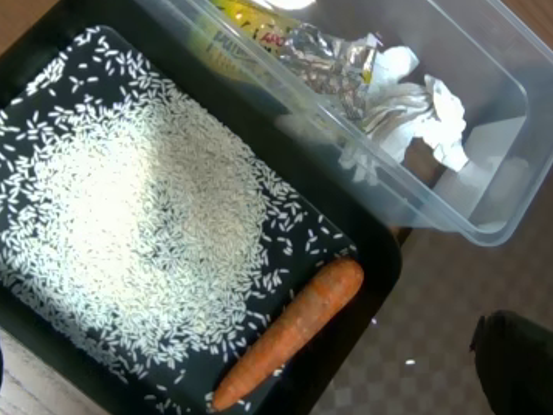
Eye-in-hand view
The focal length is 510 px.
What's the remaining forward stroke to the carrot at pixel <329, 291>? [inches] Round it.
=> I'd say 7 inches.
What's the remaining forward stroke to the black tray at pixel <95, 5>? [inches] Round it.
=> I'd say 10 inches.
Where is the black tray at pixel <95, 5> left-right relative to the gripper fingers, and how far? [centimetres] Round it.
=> Just about 9 centimetres to the left.
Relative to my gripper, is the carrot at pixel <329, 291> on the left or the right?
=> Right, as far as I can tell.
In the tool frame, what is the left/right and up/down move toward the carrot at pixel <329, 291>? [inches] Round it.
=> Shift 2 inches to the right and 6 inches down.
